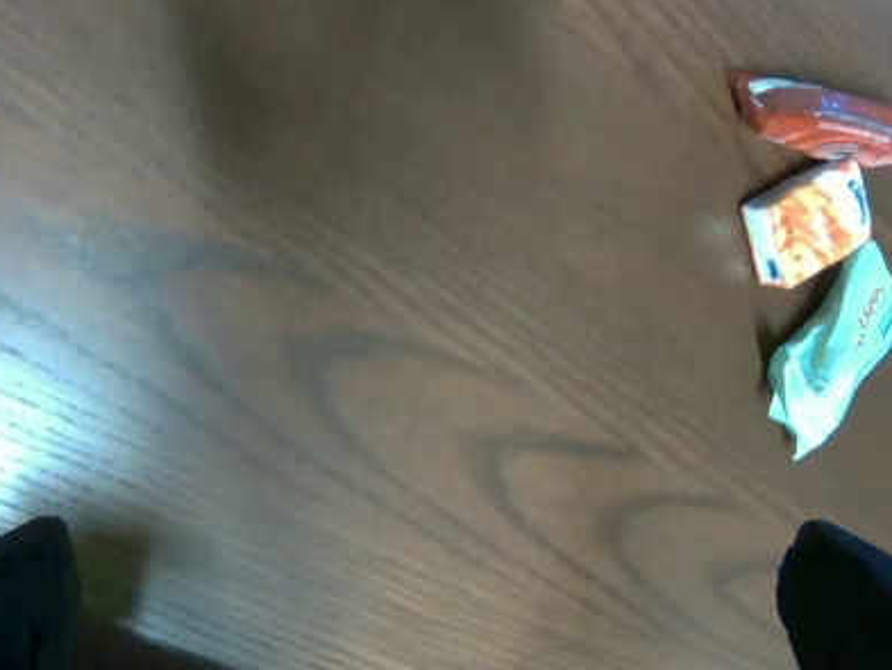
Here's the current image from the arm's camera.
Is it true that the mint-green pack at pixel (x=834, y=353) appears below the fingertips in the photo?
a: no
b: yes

a

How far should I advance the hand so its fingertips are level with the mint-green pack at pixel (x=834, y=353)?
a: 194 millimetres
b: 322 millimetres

b

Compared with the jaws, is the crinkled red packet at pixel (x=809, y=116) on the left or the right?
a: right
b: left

a

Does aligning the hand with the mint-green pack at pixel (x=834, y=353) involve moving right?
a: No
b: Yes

b

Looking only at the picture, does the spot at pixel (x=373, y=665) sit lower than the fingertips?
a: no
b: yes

b

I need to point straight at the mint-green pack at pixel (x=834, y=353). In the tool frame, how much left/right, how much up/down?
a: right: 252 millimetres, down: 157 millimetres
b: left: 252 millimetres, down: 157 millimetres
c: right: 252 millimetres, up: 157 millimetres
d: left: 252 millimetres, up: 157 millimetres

a

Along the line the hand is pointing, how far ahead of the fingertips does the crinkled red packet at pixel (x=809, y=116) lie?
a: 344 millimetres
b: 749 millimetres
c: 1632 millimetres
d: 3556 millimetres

a

